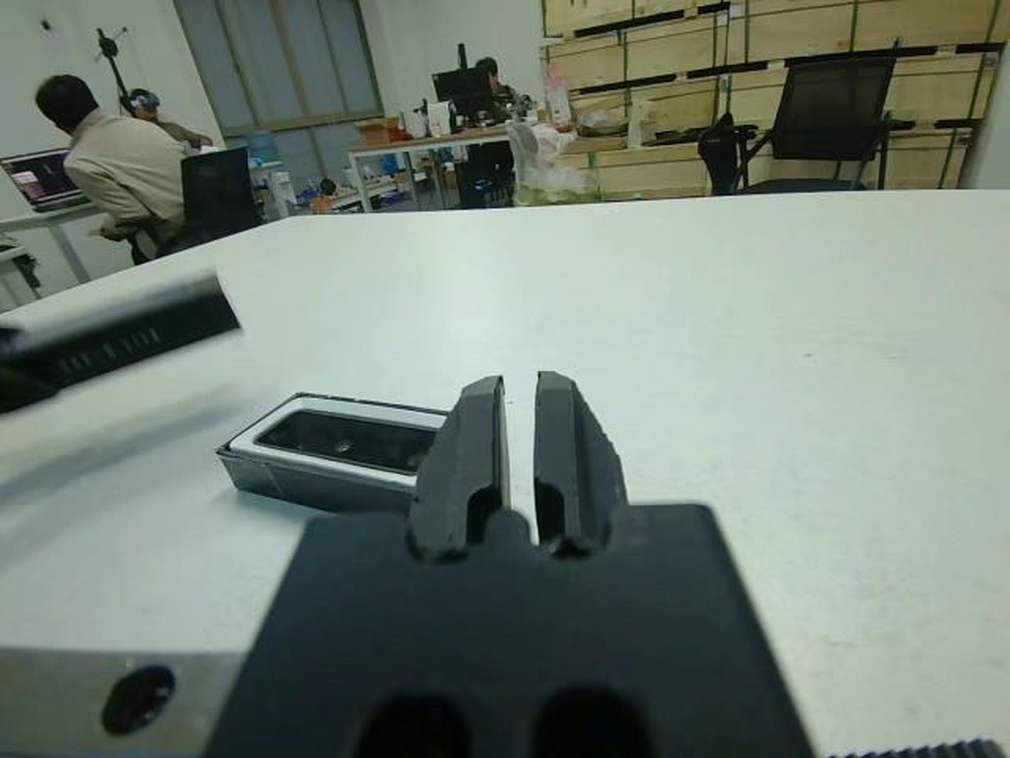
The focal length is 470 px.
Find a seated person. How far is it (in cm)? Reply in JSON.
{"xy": [114, 160], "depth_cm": 166.7}
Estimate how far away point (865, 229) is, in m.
0.399
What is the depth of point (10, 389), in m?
0.207
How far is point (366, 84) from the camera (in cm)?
474.1
